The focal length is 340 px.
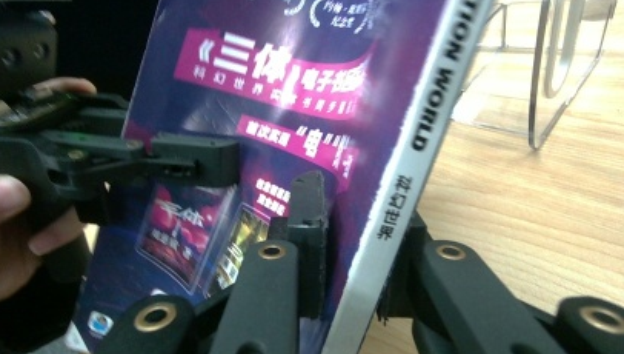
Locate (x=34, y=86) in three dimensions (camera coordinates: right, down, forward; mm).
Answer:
(-152, -49, 181)

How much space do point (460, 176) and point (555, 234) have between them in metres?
0.070

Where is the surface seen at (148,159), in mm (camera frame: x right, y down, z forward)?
(-76, -8, 154)

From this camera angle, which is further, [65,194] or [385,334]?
[385,334]

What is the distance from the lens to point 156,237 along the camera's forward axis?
0.182 metres

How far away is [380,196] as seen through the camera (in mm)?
66

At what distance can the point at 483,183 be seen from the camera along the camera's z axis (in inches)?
9.13

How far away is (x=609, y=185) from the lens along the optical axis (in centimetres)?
19.9

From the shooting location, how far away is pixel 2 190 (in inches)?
5.84

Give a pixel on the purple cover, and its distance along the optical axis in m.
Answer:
[255, 91], 0.165 m

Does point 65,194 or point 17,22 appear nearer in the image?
point 65,194

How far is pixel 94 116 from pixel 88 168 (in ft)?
0.196

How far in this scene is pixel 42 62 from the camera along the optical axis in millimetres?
183

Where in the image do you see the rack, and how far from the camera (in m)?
(554, 62), 0.213 m

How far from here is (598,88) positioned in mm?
252

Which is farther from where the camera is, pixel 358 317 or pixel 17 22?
pixel 17 22

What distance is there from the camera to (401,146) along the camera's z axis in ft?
0.209

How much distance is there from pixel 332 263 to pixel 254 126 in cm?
10.0

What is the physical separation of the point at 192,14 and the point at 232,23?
26 millimetres
